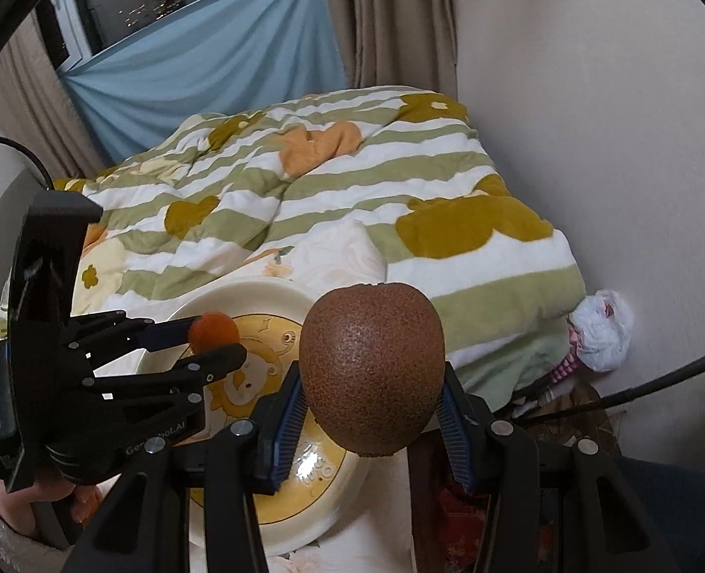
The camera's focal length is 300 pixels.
1. How far does the brown kiwi at <372, 369> lie from the point of view of this shot?
~8.7 centimetres
2. I'd like the distance from the camera to the orange fruit at <214, 332>.
~18.7 centimetres
3. Which one is farther, camera-wise: point <258, 333> or the crumpled white bag at <601, 331>?
the crumpled white bag at <601, 331>
4. What's the length of the vector from the green-striped quilt at <319, 193> to the orange fruit at <214, 332>?
~50.7 centimetres
5. From where this photo was taken, how far away is the green-striped quilt at <319, 193>?
~63.7 centimetres
6. Which of the two, point <259, 202> or the plate at <250, 292>, is further from the camera?
point <259, 202>
